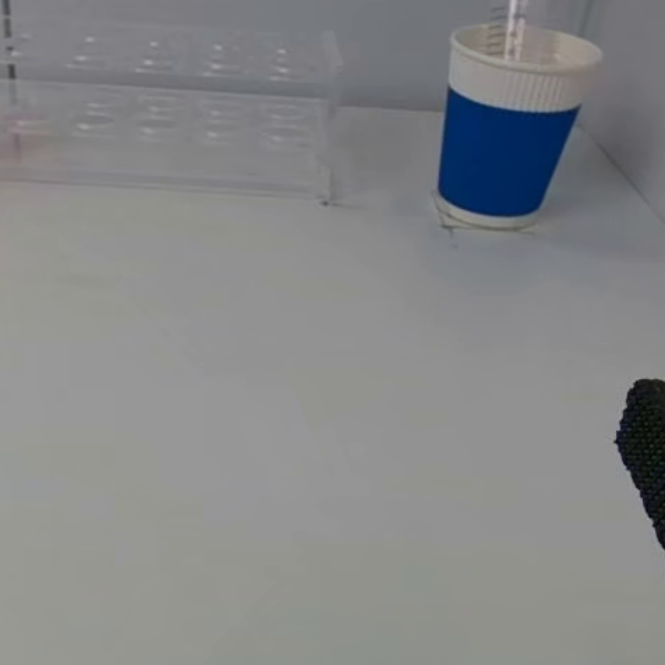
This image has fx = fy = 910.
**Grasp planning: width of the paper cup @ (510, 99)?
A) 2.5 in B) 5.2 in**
A

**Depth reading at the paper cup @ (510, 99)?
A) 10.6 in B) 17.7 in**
B

